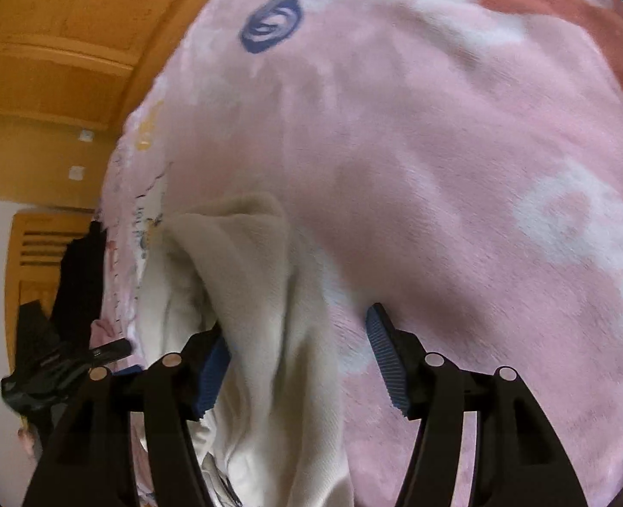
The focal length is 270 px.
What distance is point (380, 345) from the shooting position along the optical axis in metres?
0.100

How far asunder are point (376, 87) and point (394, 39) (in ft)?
0.124

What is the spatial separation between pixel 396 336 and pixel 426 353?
1.4 cm

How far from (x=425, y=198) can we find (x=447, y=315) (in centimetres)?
5.0

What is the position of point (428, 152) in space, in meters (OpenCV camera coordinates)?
(0.052, -0.044, 0.104)

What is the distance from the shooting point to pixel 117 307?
1.626 feet

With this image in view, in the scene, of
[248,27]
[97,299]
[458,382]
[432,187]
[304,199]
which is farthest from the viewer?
[97,299]

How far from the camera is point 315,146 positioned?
14.5cm

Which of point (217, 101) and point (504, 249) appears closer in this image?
point (504, 249)

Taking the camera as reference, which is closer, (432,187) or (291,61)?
(432,187)

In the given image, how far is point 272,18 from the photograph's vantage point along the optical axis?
18.9 centimetres

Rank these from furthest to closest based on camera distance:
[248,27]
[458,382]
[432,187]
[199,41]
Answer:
[199,41]
[248,27]
[432,187]
[458,382]

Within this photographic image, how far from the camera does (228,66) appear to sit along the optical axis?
228 mm

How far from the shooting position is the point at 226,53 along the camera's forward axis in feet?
0.780

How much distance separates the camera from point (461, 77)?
9.1 cm

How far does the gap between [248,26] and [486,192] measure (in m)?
0.306

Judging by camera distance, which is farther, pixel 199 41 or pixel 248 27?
pixel 199 41

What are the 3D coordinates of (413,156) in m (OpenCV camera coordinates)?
(0.046, -0.043, 0.109)

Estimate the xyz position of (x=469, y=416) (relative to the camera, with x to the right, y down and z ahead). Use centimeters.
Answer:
(7.0, 7.2, 8.5)

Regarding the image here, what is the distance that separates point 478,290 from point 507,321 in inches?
0.72

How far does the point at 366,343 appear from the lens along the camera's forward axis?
11.9cm

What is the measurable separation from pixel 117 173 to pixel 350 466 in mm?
855

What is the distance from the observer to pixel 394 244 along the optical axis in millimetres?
113
